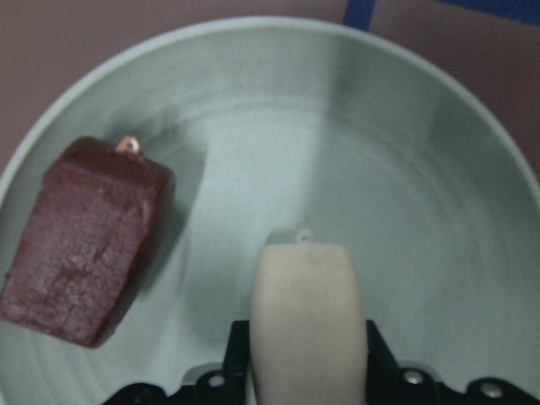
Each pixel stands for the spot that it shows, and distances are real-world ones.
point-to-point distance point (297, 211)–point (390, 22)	7.8 centimetres.
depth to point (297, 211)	14.9 centimetres.
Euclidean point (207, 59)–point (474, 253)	11.8 centimetres.
